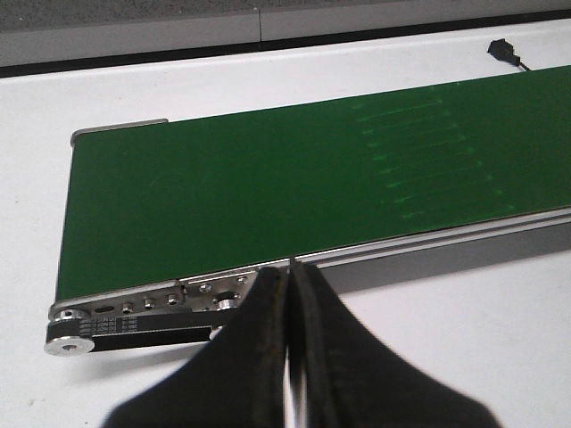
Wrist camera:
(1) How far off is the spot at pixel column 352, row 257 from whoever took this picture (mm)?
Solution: Approx. 305mm
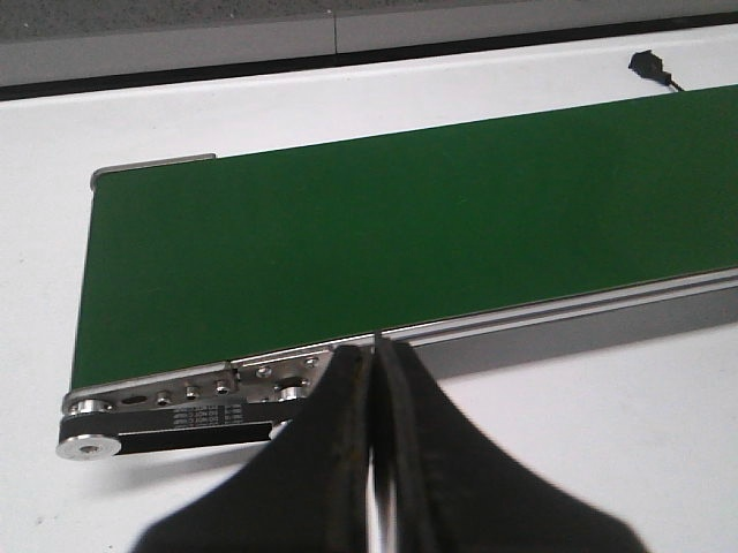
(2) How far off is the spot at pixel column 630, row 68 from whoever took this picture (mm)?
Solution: Approx. 550mm
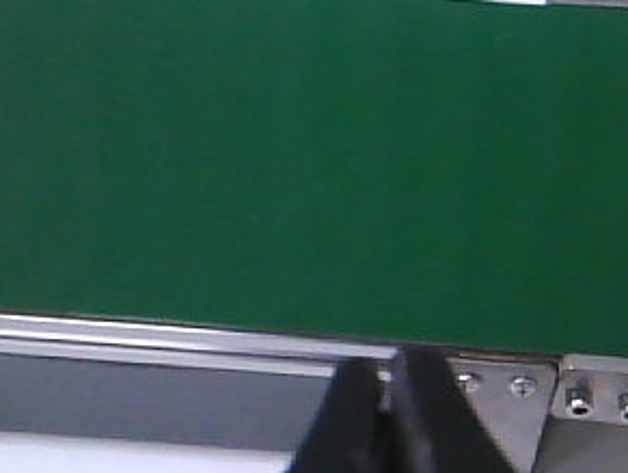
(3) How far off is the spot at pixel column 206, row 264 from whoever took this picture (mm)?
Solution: Approx. 314mm
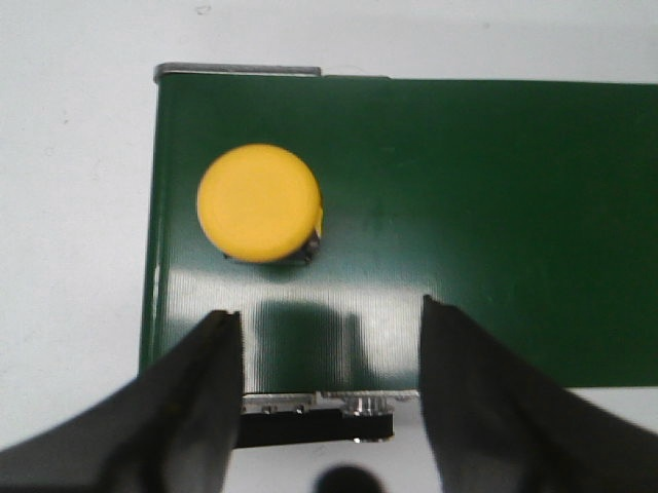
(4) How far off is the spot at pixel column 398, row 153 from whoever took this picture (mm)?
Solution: Approx. 239mm
